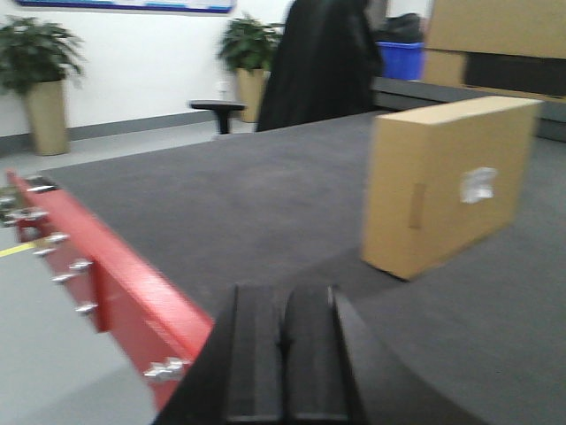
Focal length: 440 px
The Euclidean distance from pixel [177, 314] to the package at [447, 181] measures 274 mm.
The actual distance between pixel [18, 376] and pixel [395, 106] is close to 1274 mm.
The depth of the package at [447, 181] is 419 mm.
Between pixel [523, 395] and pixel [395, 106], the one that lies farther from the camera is pixel [395, 106].
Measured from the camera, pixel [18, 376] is 1180 mm away.
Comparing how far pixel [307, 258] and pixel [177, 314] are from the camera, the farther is pixel [307, 258].
